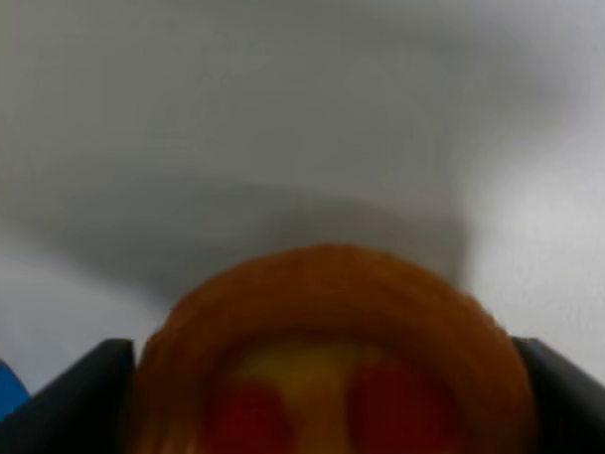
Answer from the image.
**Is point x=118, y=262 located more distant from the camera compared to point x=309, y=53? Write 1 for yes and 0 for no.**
1

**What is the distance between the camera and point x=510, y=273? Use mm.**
141 mm

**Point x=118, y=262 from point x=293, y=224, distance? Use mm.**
44 mm

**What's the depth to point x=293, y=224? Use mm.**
138 mm

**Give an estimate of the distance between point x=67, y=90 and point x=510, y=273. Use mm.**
107 mm

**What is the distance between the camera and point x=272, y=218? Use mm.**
138 mm

